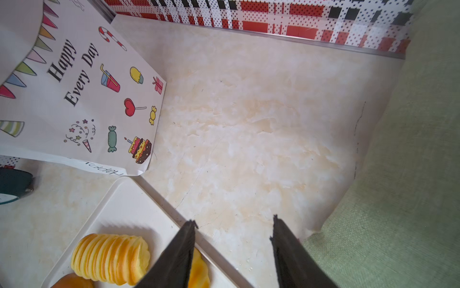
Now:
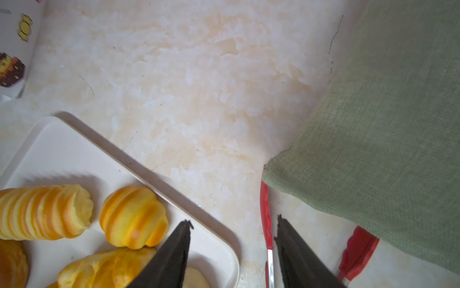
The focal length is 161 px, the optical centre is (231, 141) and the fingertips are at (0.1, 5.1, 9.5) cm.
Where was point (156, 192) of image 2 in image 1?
[199, 251]
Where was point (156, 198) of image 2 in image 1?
[201, 257]
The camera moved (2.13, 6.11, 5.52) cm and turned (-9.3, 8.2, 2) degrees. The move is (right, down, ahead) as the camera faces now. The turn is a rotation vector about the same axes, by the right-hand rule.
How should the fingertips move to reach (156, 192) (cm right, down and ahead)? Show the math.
Match in image 1: (199, 251)
Lens distortion: small, but non-square pixels can throw off triangulation
Estimated depth ≈ 22.7 cm
Right of the camera ≈ -10.6 cm
Down from the camera ≈ 6.7 cm
From the fingertips = (right, down, depth) − fingertips = (-10.6, 6.7, 22.7) − (0.1, 5.1, 9.5) = (-10.7, 1.6, 13.2) cm
Between the fingers? no
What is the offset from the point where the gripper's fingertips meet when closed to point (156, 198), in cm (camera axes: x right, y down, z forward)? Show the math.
Match in image 1: (201, 257)
Lens distortion: small
Without the rotation = (201, 257) rotated by (9.3, -8.2, -2) degrees = (184, 225)
Disparity in x = 184 − 156 = 28 px
Pixels from centre = 184 − 231 = -47 px
Depth = (focal length × move right − pixels from centre × move ahead) / disparity = (161 × 2.13 − (-47) × 5.52) / 28 = (342.93 − (-259.44)) / 28 = 602.37 / 28 = 21.5 cm
Right of the camera ≈ -10.0 cm
Down from the camera ≈ 7.1 cm
From the fingertips = (right, down, depth) − fingertips = (-10.0, 7.1, 21.5) − (0.1, 5.1, 9.5) = (-10.1, 2.0, 12.0) cm
Between the fingers? no
